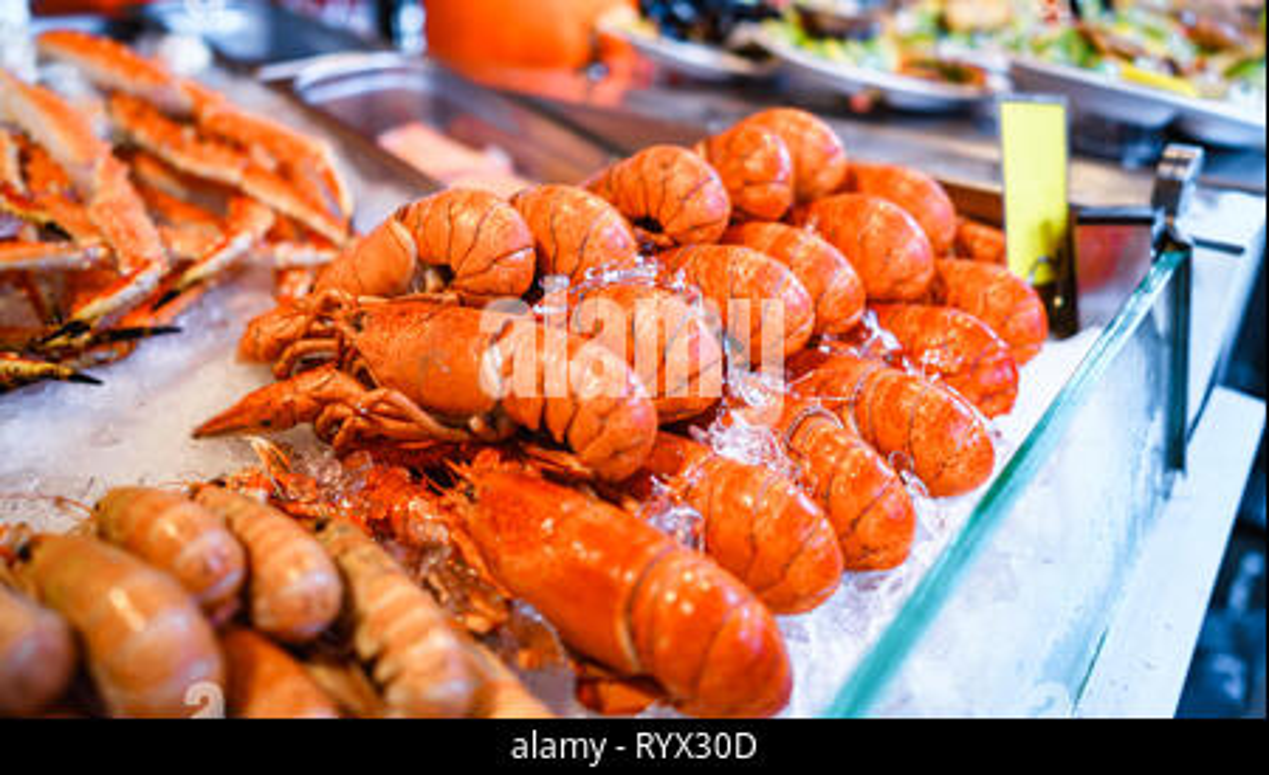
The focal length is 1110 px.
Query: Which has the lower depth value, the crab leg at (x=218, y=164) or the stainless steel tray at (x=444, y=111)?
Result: Going with the crab leg.
